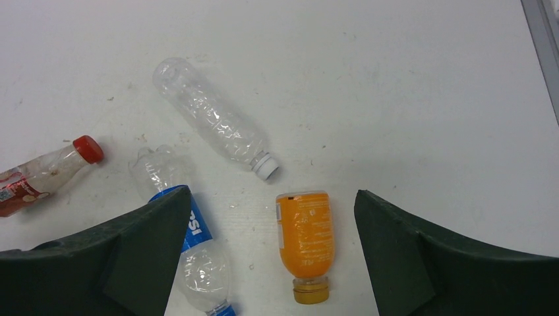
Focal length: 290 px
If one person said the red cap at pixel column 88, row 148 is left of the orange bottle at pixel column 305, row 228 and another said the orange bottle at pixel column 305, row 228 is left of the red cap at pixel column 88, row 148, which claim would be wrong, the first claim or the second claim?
The second claim.
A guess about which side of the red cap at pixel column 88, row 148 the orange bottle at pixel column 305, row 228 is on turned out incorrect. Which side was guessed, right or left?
Left.
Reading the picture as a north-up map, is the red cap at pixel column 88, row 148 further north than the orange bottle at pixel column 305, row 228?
Yes.
